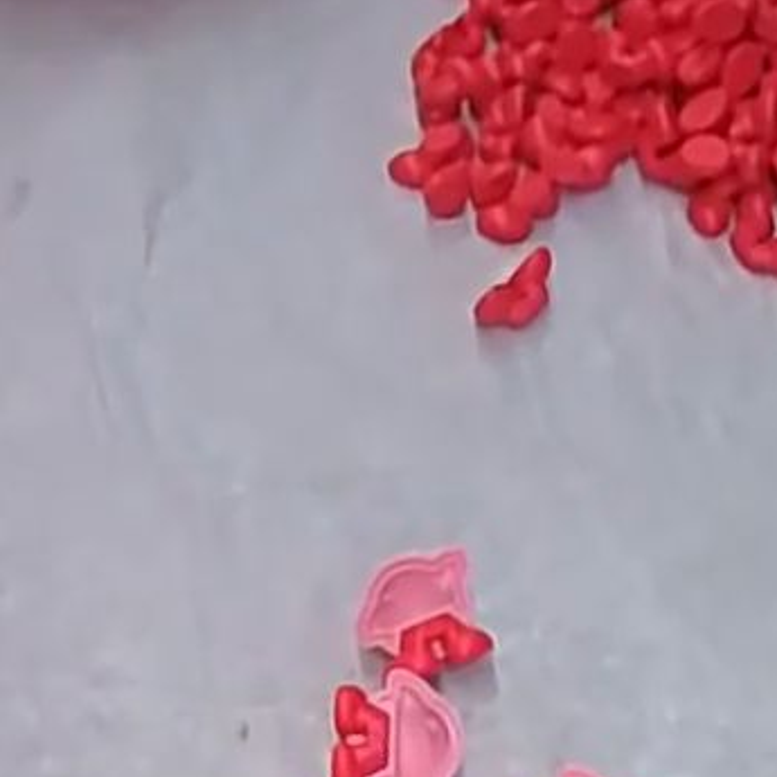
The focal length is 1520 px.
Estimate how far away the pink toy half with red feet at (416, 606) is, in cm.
41.4
